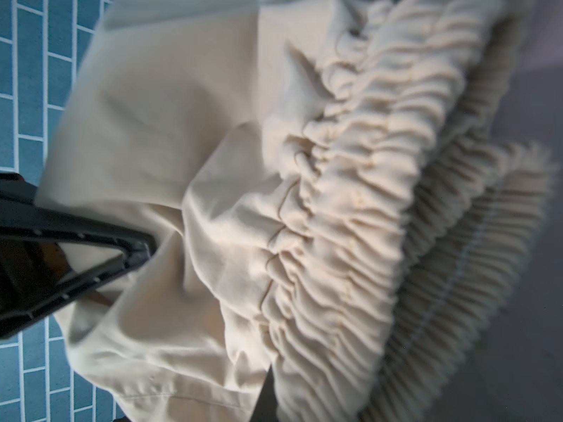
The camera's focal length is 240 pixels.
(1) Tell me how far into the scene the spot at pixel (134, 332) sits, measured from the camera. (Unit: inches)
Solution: ~4.8 inches.
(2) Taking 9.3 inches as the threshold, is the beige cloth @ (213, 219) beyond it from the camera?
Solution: No.
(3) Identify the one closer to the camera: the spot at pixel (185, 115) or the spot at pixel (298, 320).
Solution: The spot at pixel (298, 320).
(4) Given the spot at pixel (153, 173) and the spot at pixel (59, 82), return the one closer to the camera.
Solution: The spot at pixel (153, 173).
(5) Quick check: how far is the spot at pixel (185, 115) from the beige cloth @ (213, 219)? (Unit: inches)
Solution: ~2.0 inches.
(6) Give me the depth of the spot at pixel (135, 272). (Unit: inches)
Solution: ~5.3 inches.
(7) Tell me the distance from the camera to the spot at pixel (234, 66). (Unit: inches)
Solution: ~4.5 inches.
